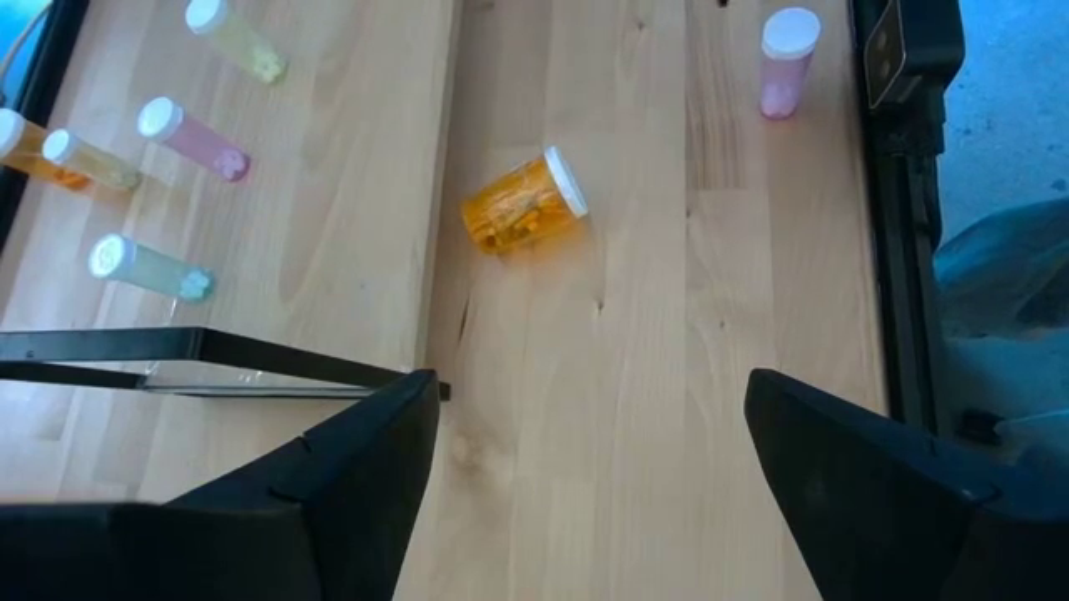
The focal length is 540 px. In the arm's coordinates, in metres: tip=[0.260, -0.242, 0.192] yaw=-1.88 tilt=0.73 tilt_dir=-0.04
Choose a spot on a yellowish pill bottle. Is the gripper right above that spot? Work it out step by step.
Yellowish pill bottle: pixel (528, 206)
Spot straight below the gripper: (644, 464)
Error right in the picture: about -0.055 m
Error up in the picture: about 0.142 m
Picture right, in the arm's axes = (cos(yaw), sin(yaw)) = (cos(-1.88), sin(-1.88)) = (-0.304, -0.953)
Picture up, in the arm's axes = (-sin(yaw), cos(yaw)) = (0.953, -0.304)
Move = error right * picture right + error up * picture up = -0.055 * (-0.304, -0.953) + 0.142 * (0.953, -0.304) = (0.152, 0.009) m
Goal = tip + move = (0.260, -0.242) + (0.152, 0.009) = (0.412, -0.233) m
Distance to move = sqrt(0.152^2 + 0.009^2) = 0.152 m
Lined up (within 0.02 m)? 0.152 >= 0.02, so no
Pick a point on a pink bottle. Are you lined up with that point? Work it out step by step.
Pink bottle: pixel (169, 126)
Spot straight below the gripper: (644, 464)
Error right in the picture: about -0.264 m
Error up in the picture: about 0.192 m
Picture right, in the arm's axes = (cos(yaw), sin(yaw)) = (cos(-1.88), sin(-1.88)) = (-0.304, -0.953)
Picture up, in the arm's axes = (-sin(yaw), cos(yaw)) = (0.953, -0.304)
Move = error right * picture right + error up * picture up = -0.264 * (-0.304, -0.953) + 0.192 * (0.953, -0.304) = (0.263, 0.193) m
Goal = tip + move = (0.260, -0.242) + (0.263, 0.193) = (0.523, -0.049) m
Distance to move = sqrt(0.263^2 + 0.193^2) = 0.326 m
Lined up (within 0.02 m)? 0.326 >= 0.02, so no
